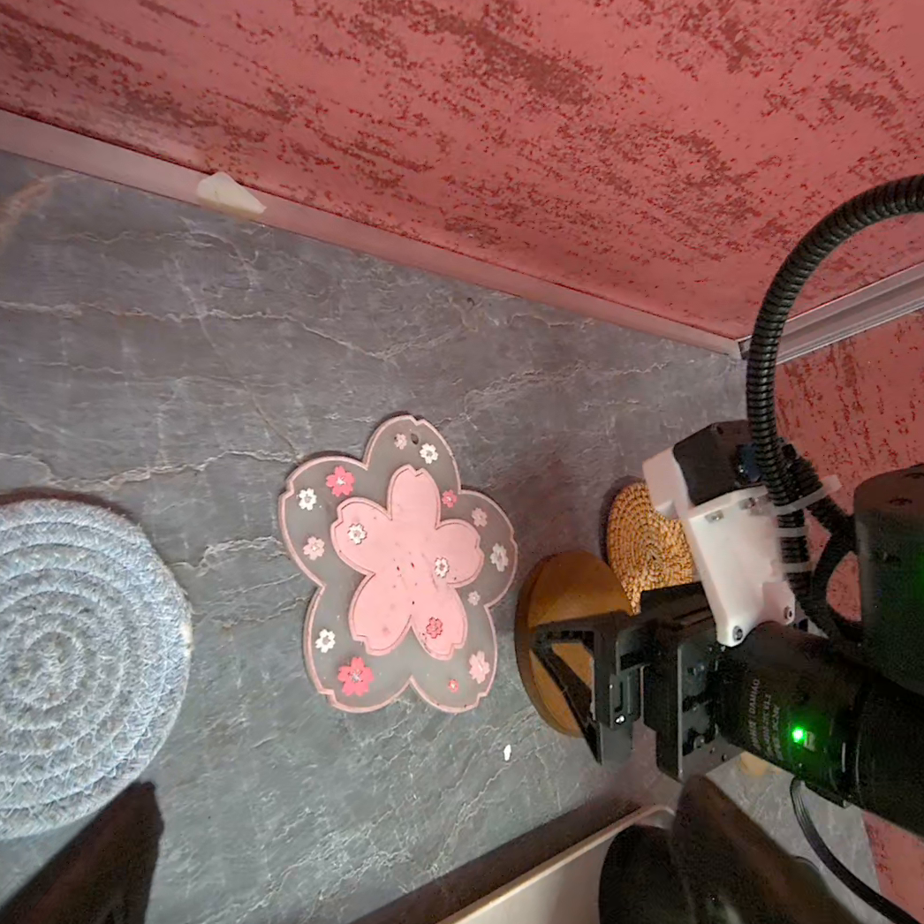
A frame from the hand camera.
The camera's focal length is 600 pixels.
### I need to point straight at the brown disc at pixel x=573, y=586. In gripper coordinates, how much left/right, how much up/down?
10.2 centimeters to the right, 14.7 centimeters down

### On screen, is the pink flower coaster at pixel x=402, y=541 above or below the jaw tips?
above

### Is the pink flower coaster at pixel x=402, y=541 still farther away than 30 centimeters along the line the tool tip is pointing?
no

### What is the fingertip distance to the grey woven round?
about 18.3 centimeters

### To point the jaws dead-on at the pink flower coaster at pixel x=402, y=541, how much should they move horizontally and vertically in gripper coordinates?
0.8 centimeters to the left, 9.0 centimeters down

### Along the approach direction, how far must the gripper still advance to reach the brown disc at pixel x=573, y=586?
about 25.1 centimeters

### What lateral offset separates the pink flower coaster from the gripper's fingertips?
0.8 centimeters to the left

